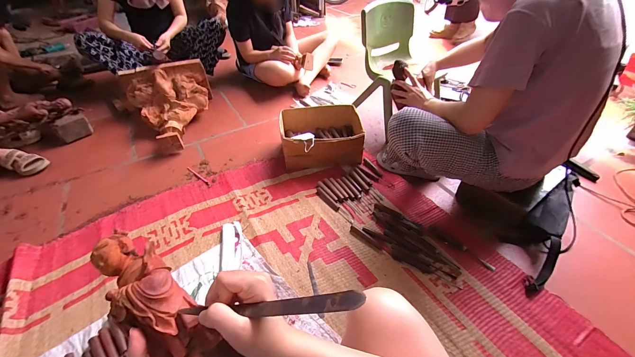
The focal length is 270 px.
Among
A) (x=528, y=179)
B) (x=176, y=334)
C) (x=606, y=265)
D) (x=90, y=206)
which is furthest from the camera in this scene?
(x=90, y=206)

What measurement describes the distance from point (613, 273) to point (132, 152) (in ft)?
6.10

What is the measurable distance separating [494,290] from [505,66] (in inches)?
23.19

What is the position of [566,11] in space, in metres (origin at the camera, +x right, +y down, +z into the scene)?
(0.488, -0.328, 0.535)

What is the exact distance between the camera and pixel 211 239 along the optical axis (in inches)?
34.92

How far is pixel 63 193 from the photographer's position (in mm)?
1048

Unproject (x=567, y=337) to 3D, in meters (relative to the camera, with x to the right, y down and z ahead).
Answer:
(0.607, 0.387, 0.663)

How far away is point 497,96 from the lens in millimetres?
662

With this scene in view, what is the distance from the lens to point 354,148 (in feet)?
3.50

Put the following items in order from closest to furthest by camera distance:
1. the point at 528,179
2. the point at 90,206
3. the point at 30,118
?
the point at 528,179 < the point at 90,206 < the point at 30,118

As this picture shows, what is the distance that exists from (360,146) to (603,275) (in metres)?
0.89

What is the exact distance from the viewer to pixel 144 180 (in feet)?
3.62

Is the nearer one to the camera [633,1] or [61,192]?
[61,192]

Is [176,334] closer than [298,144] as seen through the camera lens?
Yes

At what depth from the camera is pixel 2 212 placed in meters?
0.97

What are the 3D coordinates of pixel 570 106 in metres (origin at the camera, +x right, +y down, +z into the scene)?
(0.597, -0.170, 0.644)

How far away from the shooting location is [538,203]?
87.2 cm

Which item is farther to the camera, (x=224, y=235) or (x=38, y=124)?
(x=38, y=124)

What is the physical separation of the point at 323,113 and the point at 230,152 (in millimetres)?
455

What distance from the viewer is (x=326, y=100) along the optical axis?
1.56 meters

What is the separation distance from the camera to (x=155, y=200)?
102.5 centimetres

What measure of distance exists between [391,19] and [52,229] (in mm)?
1524

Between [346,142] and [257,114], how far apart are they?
63.7 centimetres
